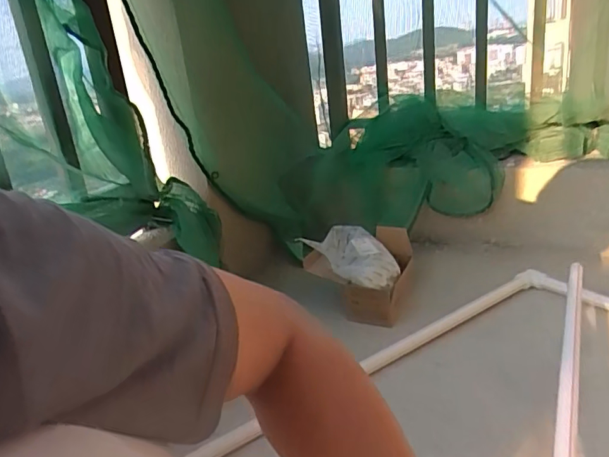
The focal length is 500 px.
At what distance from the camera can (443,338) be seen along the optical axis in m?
0.96

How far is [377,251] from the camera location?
1.04 metres

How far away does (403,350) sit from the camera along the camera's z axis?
0.93m

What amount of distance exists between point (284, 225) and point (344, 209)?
24.8 centimetres

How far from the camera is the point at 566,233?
1.22 meters

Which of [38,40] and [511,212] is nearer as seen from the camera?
[38,40]

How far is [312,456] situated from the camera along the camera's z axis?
327 mm

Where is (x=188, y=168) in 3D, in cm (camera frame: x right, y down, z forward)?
(-26.8, -13.8, 114.4)

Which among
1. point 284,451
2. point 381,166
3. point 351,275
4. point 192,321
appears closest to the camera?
point 192,321

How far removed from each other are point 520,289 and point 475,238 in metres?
0.24

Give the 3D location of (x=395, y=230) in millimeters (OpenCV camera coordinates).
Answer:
(204, 5, 1125)

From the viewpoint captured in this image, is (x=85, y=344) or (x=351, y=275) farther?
(x=351, y=275)

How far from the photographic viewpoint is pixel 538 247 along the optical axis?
125.8 centimetres

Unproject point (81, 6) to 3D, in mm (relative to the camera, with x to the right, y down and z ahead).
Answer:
(-422, -419, 931)

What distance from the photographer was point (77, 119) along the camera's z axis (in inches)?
37.05

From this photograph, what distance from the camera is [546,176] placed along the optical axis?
1199mm

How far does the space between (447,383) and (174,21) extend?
0.90 metres

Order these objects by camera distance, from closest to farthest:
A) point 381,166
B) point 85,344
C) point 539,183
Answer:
point 85,344 → point 539,183 → point 381,166

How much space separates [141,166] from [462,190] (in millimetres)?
767

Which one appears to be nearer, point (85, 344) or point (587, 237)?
point (85, 344)

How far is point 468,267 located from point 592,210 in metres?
0.32

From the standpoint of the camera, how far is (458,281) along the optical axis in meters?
1.36

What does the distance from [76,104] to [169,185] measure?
23.5 cm
